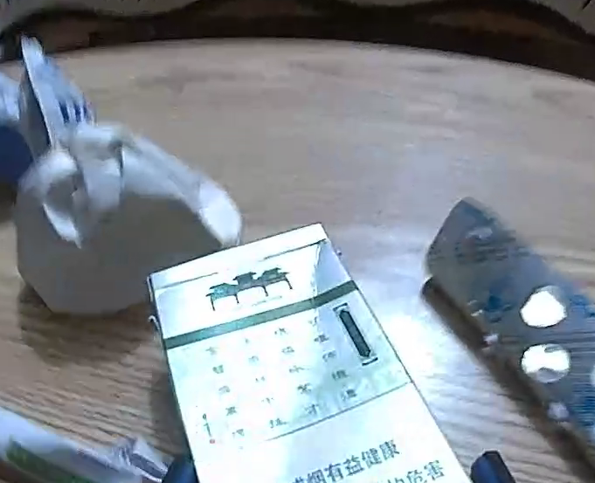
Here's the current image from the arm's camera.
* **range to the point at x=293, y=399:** 4.8 inches
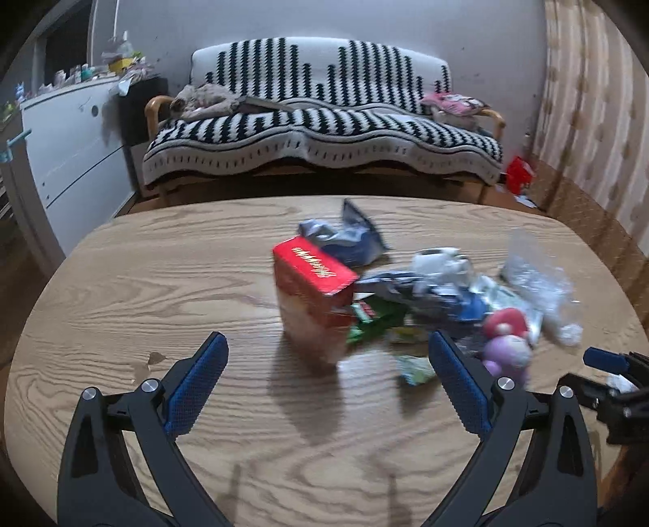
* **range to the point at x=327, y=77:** 43.7 inches
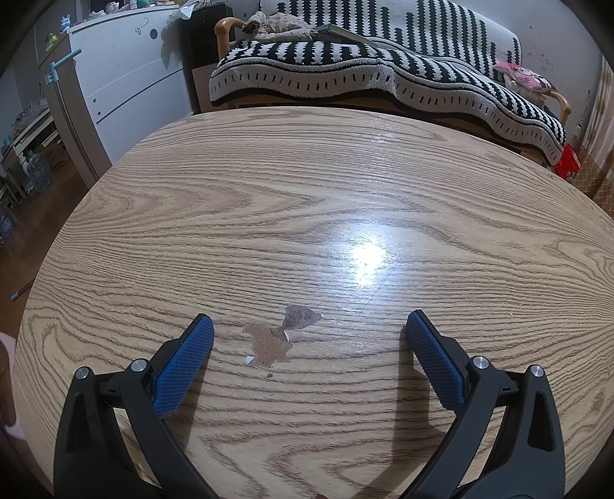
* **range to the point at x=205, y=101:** 46.7 inches
